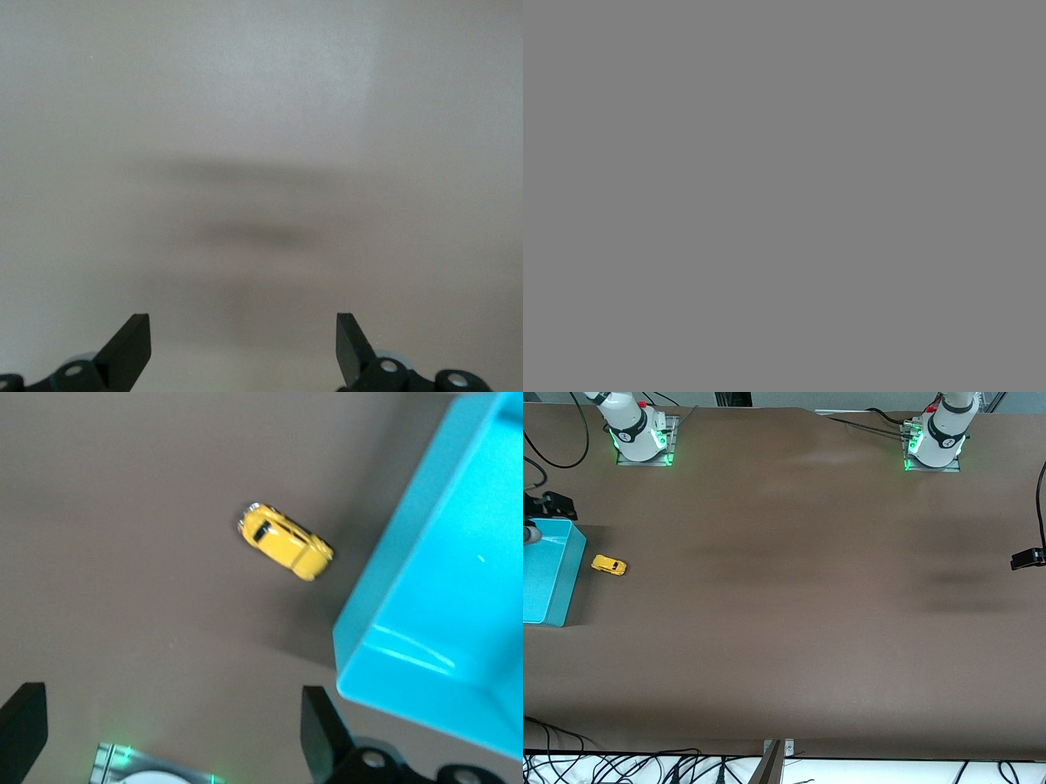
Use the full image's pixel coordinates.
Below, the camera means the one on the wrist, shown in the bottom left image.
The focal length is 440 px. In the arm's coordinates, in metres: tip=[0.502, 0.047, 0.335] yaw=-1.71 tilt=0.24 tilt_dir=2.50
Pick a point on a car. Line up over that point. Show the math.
Car: at (287, 541)
Where the gripper would land: (229, 492)
Offset right in the image ≈ 0.063 m
Offset up in the image ≈ -0.045 m
Image right, in the arm's axes = (cos(yaw), sin(yaw)) = (cos(-1.71), sin(-1.71)) = (-0.139, -0.990)
Image up, in the arm's axes = (-sin(yaw), cos(yaw)) = (0.990, -0.139)
Move = offset right × image right + offset up × image up = 0.063 × (-0.139, -0.990) + (-0.045) × (0.990, -0.139) = (-0.053, -0.056) m
Target = tip + move = (0.502, 0.047) + (-0.053, -0.056) = (0.449, -0.009) m
Distance to move = √((-0.053)² + (-0.056)²) = 0.077 m
Already lined up (within 0.02 m)? 0.077 ≥ 0.02, so no
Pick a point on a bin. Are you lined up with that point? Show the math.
Bin: at (383, 634)
Where the gripper would land: (229, 492)
Offset right in the image ≈ 0.187 m
Offset up in the image ≈ -0.173 m
Image right, in the arm's axes = (cos(yaw), sin(yaw)) = (cos(-1.71), sin(-1.71)) = (-0.139, -0.990)
Image up, in the arm's axes = (-sin(yaw), cos(yaw)) = (0.990, -0.139)
Move = offset right × image right + offset up × image up = 0.187 × (-0.139, -0.990) + (-0.173) × (0.990, -0.139) = (-0.197, -0.161) m
Target = tip + move = (0.502, 0.047) + (-0.197, -0.161) = (0.305, -0.114) m
Distance to move = √((-0.197)² + (-0.161)²) = 0.254 m
Lined up (within 0.02 m)? 0.254 ≥ 0.02, so no
